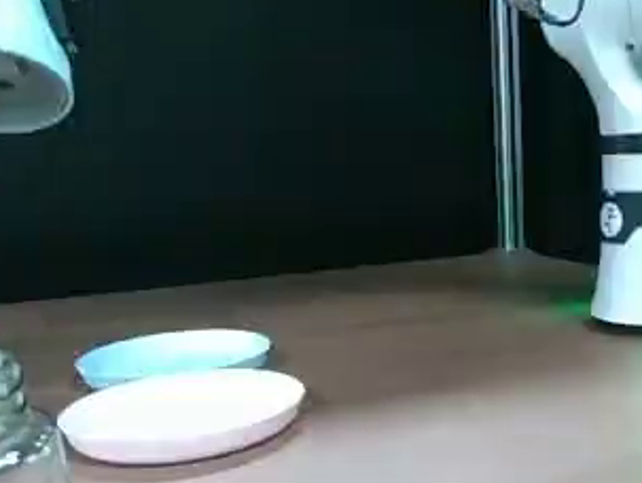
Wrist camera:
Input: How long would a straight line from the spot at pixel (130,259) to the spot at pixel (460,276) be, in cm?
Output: That's roughly 51.7 centimeters.
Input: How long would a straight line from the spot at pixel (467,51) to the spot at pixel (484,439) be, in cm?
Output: That's roughly 103.9 centimeters.
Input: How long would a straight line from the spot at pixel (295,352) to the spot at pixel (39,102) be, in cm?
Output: That's roughly 40.5 centimeters.
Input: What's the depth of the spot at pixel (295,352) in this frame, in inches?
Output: Somewhere near 34.3 inches.
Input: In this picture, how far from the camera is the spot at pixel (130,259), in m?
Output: 1.347 meters, roughly.
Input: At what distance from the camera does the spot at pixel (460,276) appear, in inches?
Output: Somewhere near 49.9 inches.
